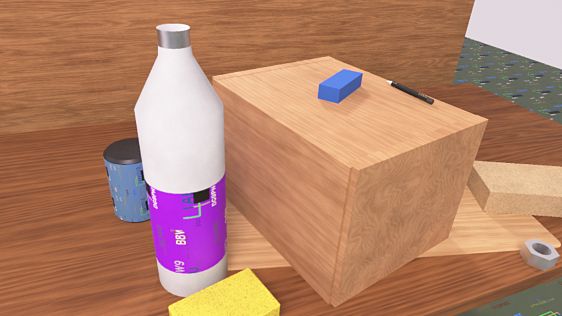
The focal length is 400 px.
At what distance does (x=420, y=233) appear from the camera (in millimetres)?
539

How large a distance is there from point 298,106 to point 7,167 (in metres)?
0.55

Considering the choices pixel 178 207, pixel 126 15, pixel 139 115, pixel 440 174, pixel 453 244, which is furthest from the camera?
pixel 126 15

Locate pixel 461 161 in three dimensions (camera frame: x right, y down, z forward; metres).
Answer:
(0.231, 0.004, 0.514)

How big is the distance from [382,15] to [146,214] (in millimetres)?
839

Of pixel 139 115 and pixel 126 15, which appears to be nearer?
pixel 139 115

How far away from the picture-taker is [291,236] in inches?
20.44

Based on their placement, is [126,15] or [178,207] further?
[126,15]

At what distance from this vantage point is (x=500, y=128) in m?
0.96

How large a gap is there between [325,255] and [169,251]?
18.0 centimetres

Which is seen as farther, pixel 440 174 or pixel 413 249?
pixel 413 249

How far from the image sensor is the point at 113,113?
3.145ft

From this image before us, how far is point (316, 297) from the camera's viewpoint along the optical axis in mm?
500

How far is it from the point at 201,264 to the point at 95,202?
27.4 centimetres

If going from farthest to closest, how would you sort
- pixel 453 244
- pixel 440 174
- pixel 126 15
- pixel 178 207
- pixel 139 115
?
pixel 126 15 → pixel 453 244 → pixel 440 174 → pixel 178 207 → pixel 139 115

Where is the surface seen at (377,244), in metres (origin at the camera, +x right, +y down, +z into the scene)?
(0.116, 0.103, 0.479)

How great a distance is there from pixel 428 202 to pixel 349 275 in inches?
5.51

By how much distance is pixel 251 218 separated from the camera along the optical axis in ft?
1.98

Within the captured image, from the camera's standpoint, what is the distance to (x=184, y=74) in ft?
1.22

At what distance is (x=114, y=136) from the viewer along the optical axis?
0.83 m

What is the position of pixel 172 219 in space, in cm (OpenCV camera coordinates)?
(-11.5, 6.5, 42.8)

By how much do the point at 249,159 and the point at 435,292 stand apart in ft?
0.98

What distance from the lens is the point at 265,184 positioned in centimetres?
54.2
